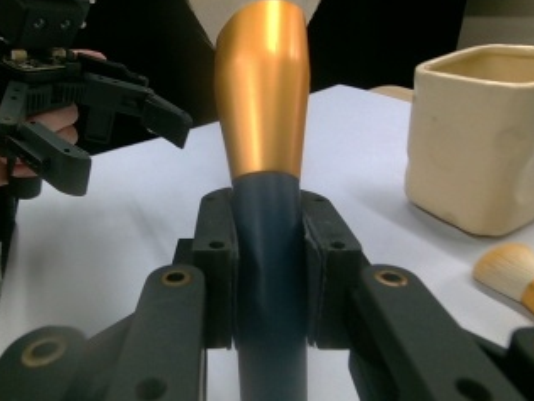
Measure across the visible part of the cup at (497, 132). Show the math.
Actual size: about 13.5 cm
Edge pixels: (490, 233), (505, 44)
Size in the image = sqrt((505 - 490)^2 + (233 - 44)^2) = 190 px
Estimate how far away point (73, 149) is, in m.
0.173
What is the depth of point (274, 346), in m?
0.070
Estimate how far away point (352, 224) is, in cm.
28.8
